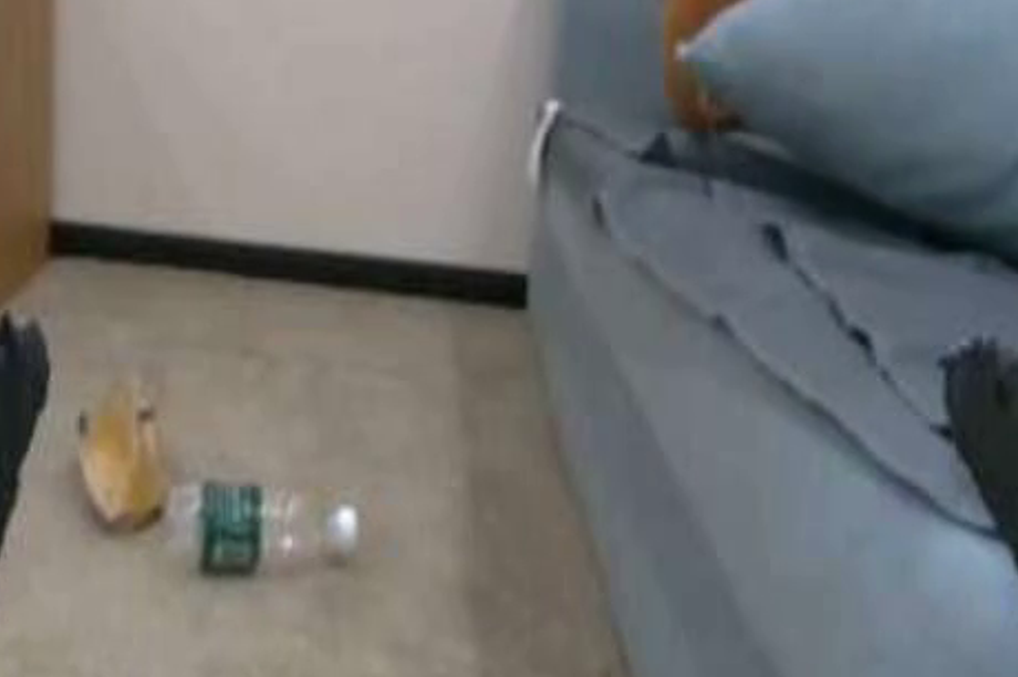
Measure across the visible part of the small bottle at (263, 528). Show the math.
True span ≈ 19.6 cm
Edges: (167, 528), (359, 528)
Span in the image = 359 − 167 = 192 px
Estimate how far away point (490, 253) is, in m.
1.872
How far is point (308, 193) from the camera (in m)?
1.851
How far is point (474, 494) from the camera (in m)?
1.227
